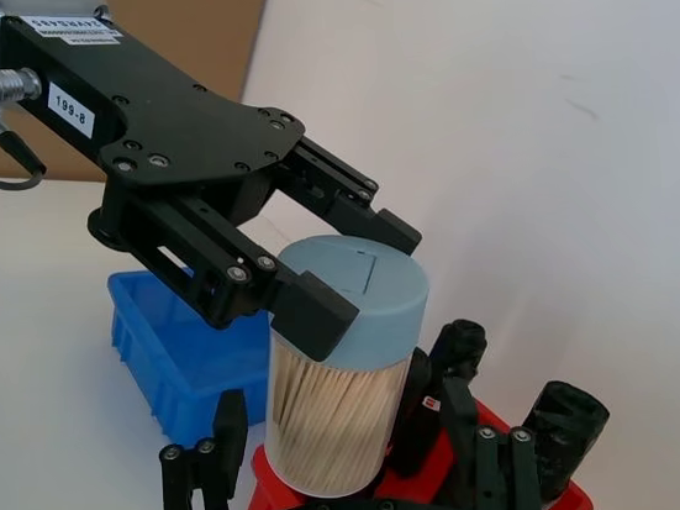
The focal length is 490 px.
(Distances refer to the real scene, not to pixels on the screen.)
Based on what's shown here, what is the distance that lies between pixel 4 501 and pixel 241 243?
33.1 centimetres

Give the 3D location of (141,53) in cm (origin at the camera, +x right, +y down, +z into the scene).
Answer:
(-7.4, -7.5, 17.7)

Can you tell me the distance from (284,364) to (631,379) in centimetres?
43.9

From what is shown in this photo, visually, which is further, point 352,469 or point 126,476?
point 126,476

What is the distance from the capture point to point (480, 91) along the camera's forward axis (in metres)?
0.56

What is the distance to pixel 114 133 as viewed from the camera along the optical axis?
0.15 meters

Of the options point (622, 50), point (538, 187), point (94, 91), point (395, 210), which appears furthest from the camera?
point (395, 210)

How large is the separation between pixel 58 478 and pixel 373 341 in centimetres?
33.0

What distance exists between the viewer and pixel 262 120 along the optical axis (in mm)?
181

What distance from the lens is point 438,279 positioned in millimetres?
617

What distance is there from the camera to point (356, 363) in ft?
0.47

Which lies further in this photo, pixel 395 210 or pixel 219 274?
pixel 395 210

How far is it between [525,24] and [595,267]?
10.44 inches

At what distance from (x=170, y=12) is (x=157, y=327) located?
507 mm

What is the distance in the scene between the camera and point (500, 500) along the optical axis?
0.408 feet

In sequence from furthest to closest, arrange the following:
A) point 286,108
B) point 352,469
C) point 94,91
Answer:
point 286,108 > point 352,469 > point 94,91

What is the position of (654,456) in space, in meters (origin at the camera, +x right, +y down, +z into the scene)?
(0.294, 0.188, 0.458)

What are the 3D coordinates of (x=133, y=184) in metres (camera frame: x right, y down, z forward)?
(-0.053, -0.018, 0.124)

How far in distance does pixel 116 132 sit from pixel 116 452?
321mm

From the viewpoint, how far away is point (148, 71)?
171mm

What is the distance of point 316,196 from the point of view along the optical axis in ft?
0.61

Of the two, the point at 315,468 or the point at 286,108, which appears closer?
the point at 315,468

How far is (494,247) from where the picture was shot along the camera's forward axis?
0.56 meters
